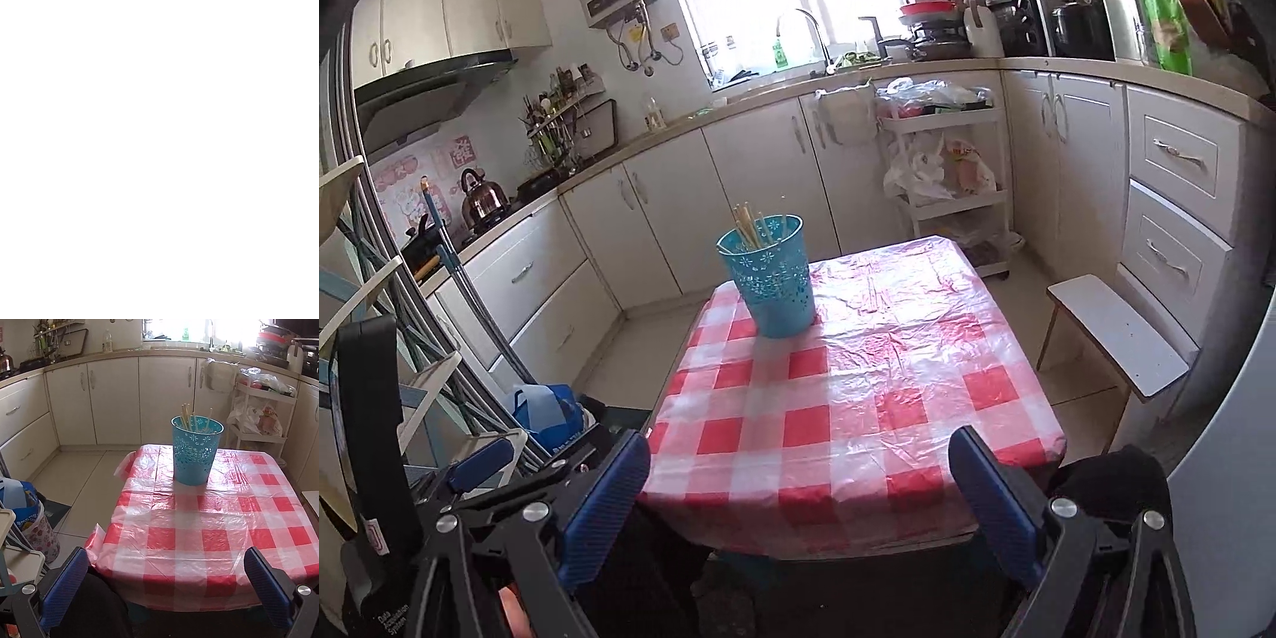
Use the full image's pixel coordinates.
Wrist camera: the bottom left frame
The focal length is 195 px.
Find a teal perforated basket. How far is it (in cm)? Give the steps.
Location: (195, 453)
Endpoints: (173, 451), (216, 450)
Span in pixels = sqrt((216 - 173)^2 + (451 - 450)^2) = 43 px
Real span: about 11.4 cm
Depth = focal length * real span / span in pixels = 195 * 11.4 / 43 = 51.7 cm
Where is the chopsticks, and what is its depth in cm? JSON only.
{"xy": [187, 417], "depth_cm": 50.6}
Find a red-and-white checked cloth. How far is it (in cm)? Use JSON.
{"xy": [207, 529], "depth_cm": 42.7}
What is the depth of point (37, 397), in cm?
108.7
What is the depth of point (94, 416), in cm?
136.1
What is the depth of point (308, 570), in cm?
31.8
